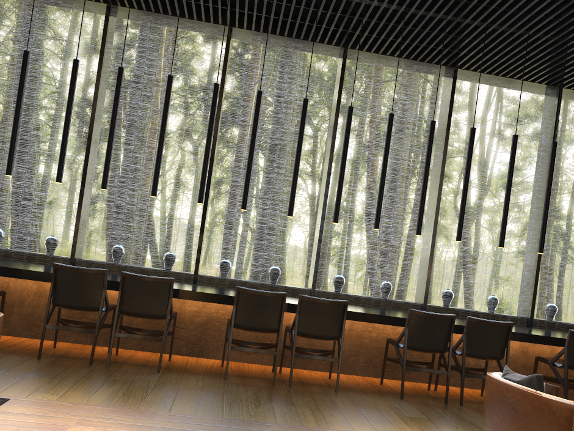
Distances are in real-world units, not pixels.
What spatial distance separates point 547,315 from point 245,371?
4.48m

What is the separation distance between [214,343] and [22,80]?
10.7 ft

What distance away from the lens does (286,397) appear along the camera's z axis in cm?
434

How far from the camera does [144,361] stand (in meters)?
4.98

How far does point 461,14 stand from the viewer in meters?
5.85

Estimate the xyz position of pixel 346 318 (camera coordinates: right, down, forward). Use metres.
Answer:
(0.60, 1.03, 5.35)

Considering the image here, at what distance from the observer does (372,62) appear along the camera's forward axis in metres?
7.23

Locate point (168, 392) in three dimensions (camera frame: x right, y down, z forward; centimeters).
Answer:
(-90, 134, 404)

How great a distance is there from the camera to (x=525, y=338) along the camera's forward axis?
18.1 ft

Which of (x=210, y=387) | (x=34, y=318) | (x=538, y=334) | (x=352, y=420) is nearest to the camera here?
(x=352, y=420)

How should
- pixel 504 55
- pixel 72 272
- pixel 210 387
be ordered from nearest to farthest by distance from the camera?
pixel 210 387 < pixel 72 272 < pixel 504 55

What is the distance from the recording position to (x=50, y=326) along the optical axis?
4.61 m

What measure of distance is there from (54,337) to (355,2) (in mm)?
4658

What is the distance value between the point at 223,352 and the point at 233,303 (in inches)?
19.3

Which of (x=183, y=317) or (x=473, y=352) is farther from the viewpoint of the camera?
(x=183, y=317)

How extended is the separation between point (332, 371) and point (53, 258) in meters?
3.66

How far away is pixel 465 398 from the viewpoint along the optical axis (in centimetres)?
525

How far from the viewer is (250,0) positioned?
6.74m

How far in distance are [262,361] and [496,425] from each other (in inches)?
116

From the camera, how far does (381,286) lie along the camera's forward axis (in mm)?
7105

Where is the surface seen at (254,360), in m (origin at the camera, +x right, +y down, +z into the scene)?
(-0.33, 1.51, 5.55)

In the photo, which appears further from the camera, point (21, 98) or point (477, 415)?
point (21, 98)

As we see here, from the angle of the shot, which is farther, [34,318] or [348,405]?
[34,318]
